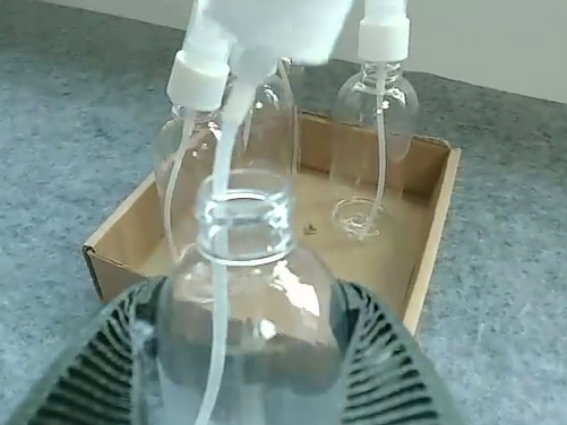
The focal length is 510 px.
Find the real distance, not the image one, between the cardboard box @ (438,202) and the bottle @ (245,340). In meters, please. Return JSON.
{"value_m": 0.180}
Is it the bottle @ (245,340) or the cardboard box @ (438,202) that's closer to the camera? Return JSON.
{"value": "bottle"}
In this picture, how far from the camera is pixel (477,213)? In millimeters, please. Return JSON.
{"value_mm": 317}
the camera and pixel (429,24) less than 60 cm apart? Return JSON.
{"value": true}
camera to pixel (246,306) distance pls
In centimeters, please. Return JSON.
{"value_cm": 10.4}
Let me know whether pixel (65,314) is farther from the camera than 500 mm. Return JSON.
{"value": false}
